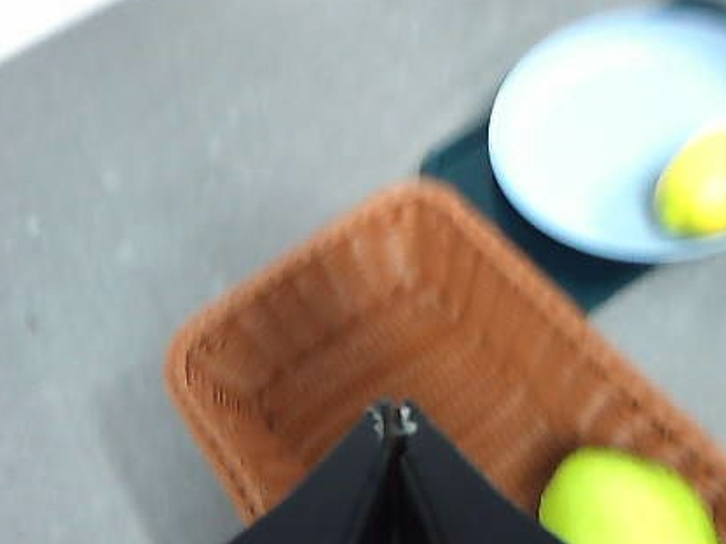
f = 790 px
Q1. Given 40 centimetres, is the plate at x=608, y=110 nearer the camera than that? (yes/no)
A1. no

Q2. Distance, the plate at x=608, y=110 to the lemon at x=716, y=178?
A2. approx. 13 centimetres

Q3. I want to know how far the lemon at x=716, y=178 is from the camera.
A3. approx. 45 centimetres

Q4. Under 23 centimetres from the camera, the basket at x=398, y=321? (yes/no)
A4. no

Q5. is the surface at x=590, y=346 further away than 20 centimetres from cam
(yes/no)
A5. yes

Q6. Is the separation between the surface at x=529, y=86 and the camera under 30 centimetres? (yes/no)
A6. no

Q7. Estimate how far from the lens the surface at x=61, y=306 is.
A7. approx. 56 centimetres

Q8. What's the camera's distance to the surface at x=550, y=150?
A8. approx. 55 centimetres

